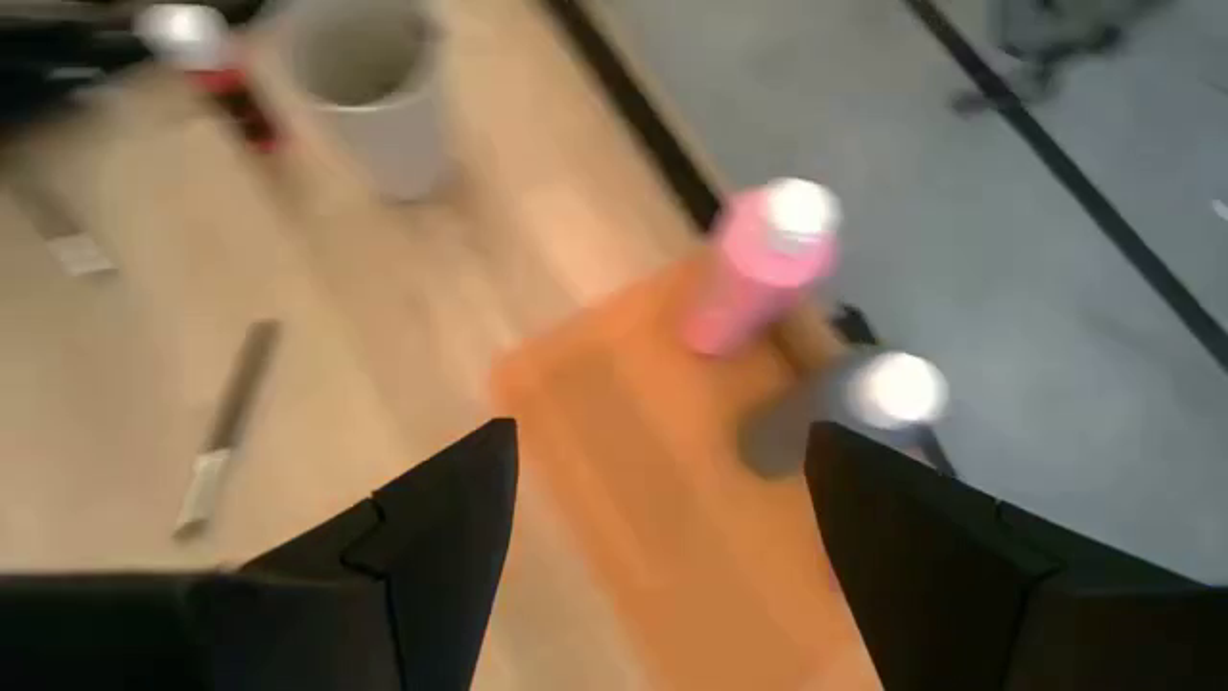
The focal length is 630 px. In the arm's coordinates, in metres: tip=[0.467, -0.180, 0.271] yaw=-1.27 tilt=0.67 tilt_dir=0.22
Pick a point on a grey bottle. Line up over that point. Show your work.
Grey bottle: at (866, 400)
Spot straight below the gripper: (597, 512)
Gap right in the picture ≈ 0.100 m
Gap up in the picture ≈ 0.037 m
Picture right, in the arm's axes = (cos(yaw), sin(yaw)) = (cos(-1.27), sin(-1.27)) = (0.296, -0.955)
Picture up, in the arm's axes = (-sin(yaw), cos(yaw)) = (0.955, 0.296)
Move = gap right × picture right + gap up × picture up = 0.100 × (0.296, -0.955) + 0.037 × (0.955, 0.296) = (0.065, -0.085) m
New position = tip + move = (0.467, -0.180) + (0.065, -0.085) = (0.532, -0.265) m
Distance to move = √(0.065² + (-0.085)²) = 0.107 m
Lined up already (within 0.02 m)? 0.107 ≥ 0.02, so no
